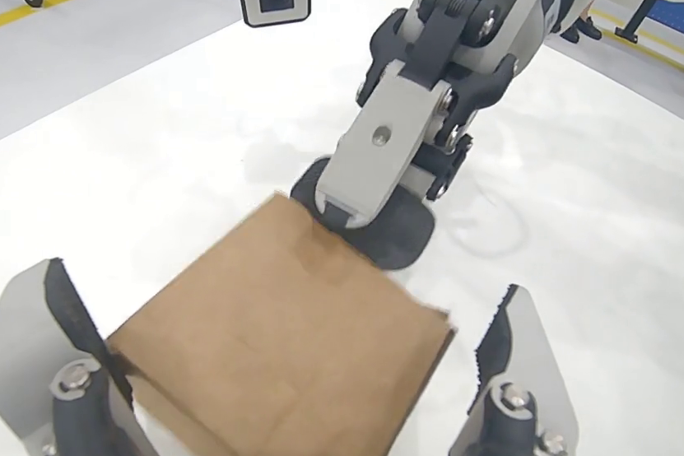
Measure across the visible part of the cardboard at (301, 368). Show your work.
True size ≈ 8.0 cm
Endpoints: (188, 267), (390, 446)
Apparent size = √((390 − 188)² + (446 − 267)²) = 270 px
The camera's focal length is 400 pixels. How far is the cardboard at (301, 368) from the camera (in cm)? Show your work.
Distance = focal length × true size ÷ apparent size = 400 × 8.0 ÷ 270 = 11.9 cm
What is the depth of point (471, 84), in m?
0.129
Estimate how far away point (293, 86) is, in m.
0.347
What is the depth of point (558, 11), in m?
0.164
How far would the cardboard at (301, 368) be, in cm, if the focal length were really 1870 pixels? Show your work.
Distance = focal length × true size ÷ apparent size = 1870 × 8.0 ÷ 270 = 55.4 cm
